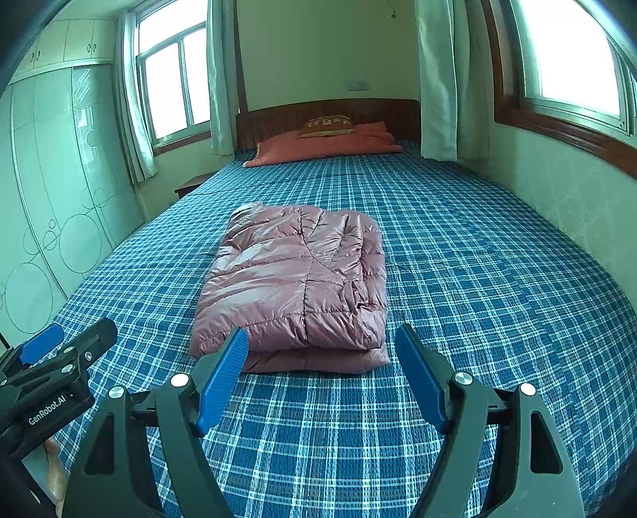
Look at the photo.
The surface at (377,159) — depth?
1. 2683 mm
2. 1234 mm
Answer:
2
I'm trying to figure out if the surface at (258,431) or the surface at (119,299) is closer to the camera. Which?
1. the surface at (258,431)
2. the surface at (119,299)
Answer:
1
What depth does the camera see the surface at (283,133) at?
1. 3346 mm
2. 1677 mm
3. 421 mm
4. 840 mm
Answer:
2
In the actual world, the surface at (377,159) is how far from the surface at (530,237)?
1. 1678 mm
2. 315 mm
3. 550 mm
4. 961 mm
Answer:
4
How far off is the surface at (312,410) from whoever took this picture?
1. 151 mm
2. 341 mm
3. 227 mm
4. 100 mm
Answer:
3
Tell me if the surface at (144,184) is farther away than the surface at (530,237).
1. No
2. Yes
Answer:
2
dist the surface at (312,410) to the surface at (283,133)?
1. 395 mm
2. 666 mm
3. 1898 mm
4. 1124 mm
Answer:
3
